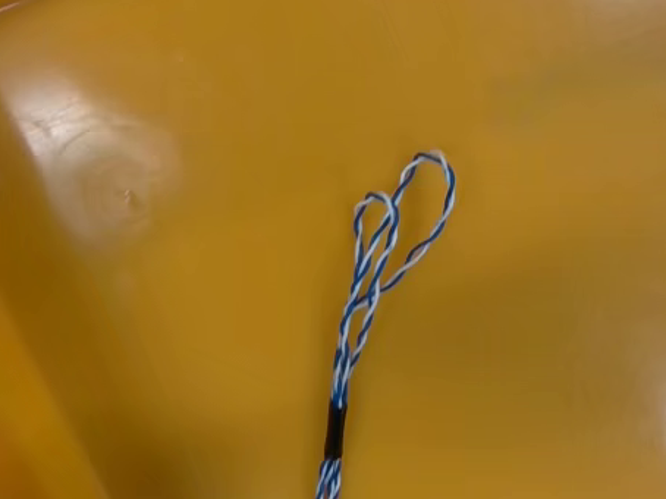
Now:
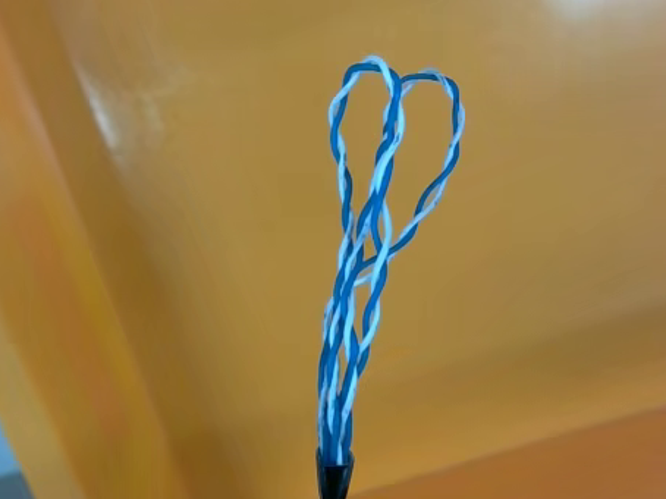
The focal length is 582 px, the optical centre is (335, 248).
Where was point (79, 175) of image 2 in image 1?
[52, 363]
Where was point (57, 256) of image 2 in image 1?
[25, 491]
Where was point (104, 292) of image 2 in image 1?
out of view
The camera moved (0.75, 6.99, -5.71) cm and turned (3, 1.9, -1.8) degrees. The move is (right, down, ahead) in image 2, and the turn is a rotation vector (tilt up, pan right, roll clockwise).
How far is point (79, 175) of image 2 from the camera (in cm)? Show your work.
In image 1: (52, 363)
Lens distortion: small
With the camera's turn undone = (52, 363) rotated by (-3, -1.9, 1.8) degrees = (20, 388)
Parallax in y = 388 - 175 = 213 px
Pixels from centre = 388 - 248 = 140 px
Depth = (focal length * move down - pixels from centre * move ahead) / parallax = (582 * 6.99 - 140 * (-5.71)) / 213 = (4068.18 - (-799.4)) / 213 = 4867.58 / 213 = 22.9 cm
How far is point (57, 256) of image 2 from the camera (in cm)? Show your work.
In image 1: (25, 491)
Lens distortion: small
With the camera's turn undone = (25, 491) rotated by (-3, -1.9, 1.8) degrees = (-16, 522)
Parallax in y = 522 - 256 = 266 px
Pixels from centre = 522 - 248 = 274 px
Depth = (focal length * move down - pixels from centre * move ahead) / parallax = (582 * 6.99 - 274 * (-5.71)) / 266 = (4068.18 - (-1564.54)) / 266 = 5632.72 / 266 = 21.2 cm
